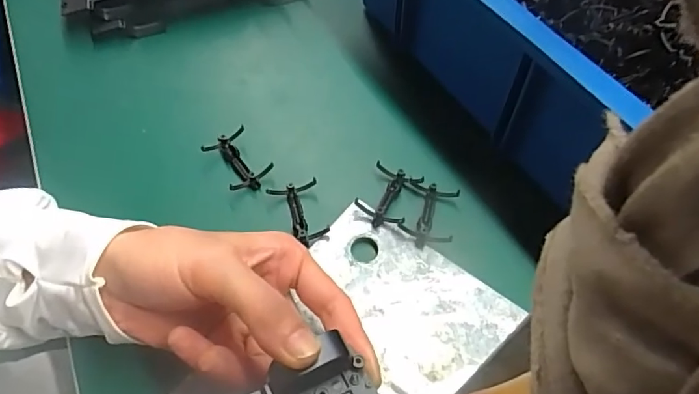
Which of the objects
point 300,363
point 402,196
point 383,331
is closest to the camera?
point 300,363

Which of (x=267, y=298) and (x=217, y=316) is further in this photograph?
(x=217, y=316)

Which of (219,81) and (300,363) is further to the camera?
(219,81)

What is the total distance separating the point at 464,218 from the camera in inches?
13.78

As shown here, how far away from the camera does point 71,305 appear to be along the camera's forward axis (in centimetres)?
24.7

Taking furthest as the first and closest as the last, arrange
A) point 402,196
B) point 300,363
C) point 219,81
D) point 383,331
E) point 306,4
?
point 306,4, point 219,81, point 402,196, point 383,331, point 300,363

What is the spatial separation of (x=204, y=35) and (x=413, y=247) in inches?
11.03

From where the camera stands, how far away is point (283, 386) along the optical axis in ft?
0.727

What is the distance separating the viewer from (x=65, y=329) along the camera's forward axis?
268 millimetres

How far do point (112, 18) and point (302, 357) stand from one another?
374 mm

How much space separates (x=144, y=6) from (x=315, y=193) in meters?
0.246

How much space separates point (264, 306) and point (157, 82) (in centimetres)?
28.8

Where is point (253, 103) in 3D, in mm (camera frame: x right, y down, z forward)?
(-78, -77, 405)

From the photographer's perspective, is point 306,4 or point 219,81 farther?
point 306,4

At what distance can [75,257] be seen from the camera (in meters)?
0.244

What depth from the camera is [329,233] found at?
0.331 m

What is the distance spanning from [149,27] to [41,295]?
0.279m

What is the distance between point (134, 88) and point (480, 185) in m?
0.297

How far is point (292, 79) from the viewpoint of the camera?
42.1 cm

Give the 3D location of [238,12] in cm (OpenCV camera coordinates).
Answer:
(-10.3, -17.2, 45.9)

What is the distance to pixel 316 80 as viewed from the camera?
0.421 meters

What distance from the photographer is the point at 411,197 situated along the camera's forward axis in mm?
356

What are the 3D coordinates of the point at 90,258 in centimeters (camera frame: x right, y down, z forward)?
(-12.3, 2.9, 23.6)
